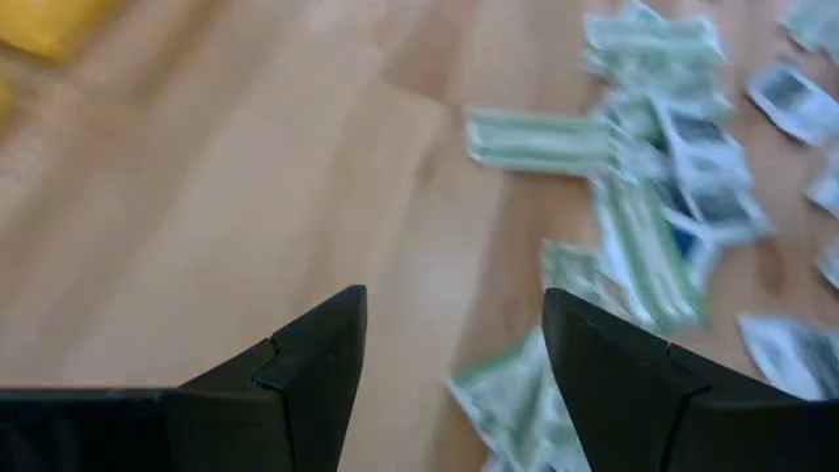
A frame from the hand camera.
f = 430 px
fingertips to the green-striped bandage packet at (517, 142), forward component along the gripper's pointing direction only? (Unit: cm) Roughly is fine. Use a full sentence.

The remaining forward travel before the fingers are even with the green-striped bandage packet at (517, 142) is 14 cm.

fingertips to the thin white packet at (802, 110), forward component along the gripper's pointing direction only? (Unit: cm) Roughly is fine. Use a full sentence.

The remaining forward travel before the fingers are even with the thin white packet at (802, 110) is 19 cm.

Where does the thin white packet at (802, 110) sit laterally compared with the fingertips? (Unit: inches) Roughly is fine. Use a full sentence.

The left/right displacement of the thin white packet at (802, 110) relative to the tool tip is 9 in to the right.

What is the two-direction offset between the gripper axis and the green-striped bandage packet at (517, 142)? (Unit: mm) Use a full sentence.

To line the gripper up with the green-striped bandage packet at (517, 142) in its own frame, it should move 41 mm to the right and 26 mm up.

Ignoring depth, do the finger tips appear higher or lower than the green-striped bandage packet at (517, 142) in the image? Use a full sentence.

In the image, the finger tips appear lower than the green-striped bandage packet at (517, 142).

